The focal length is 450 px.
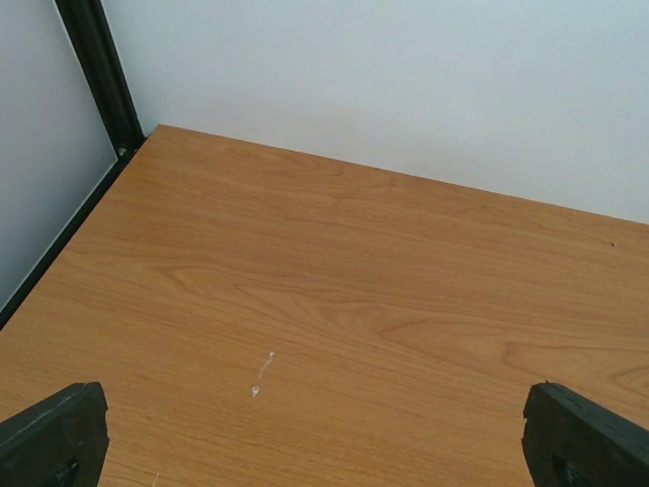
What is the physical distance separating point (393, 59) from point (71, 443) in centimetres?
41.9

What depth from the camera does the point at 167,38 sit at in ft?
1.522

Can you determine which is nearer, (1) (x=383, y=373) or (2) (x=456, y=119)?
(1) (x=383, y=373)

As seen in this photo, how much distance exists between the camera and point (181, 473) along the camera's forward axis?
1.025ft

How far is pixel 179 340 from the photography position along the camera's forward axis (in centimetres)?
37.6

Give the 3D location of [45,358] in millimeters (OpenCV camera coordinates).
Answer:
(-227, 93, 359)

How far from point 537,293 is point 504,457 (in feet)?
0.531

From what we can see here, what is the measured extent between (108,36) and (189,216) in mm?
207

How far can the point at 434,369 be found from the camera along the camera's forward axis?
0.374m

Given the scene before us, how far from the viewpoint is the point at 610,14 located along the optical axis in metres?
0.357

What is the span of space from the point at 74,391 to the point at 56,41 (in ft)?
1.535

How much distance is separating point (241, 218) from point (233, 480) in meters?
0.247

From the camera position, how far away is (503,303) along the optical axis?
16.54 inches

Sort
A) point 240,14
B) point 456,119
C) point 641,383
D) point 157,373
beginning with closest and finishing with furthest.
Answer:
point 157,373 → point 641,383 → point 240,14 → point 456,119

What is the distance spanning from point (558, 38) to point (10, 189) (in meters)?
0.509

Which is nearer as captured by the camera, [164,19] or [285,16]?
[285,16]

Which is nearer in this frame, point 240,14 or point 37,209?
point 240,14

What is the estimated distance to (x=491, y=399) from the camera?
0.361m

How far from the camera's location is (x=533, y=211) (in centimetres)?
50.0

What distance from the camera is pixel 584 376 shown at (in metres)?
0.380

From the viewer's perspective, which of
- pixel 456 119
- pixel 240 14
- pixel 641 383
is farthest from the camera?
pixel 456 119

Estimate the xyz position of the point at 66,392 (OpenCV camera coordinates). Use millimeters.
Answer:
(-49, 28, 83)

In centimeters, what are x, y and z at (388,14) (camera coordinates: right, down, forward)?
(5.5, -19.9, 39.6)
